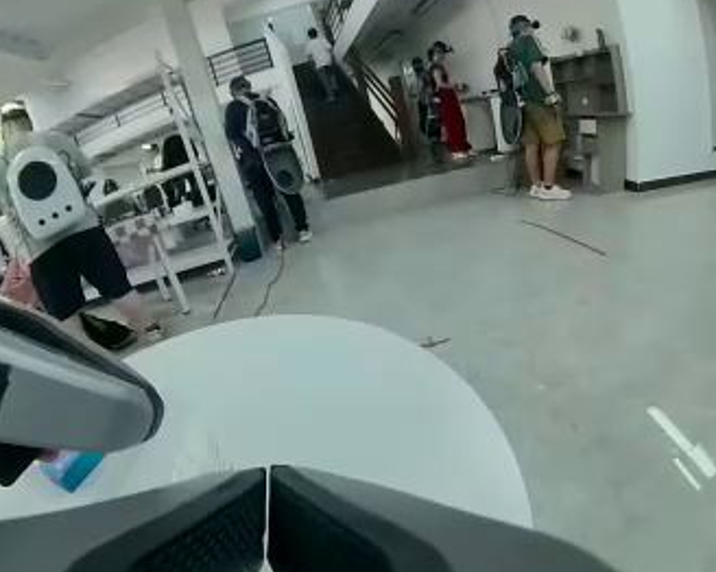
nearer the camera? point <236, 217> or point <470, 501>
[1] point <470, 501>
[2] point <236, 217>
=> [1] point <470, 501>
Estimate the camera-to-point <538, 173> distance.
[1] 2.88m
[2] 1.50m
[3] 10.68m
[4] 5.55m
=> [1] 2.88m
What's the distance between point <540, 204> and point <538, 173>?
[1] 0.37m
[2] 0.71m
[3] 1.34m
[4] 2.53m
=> [1] 0.37m
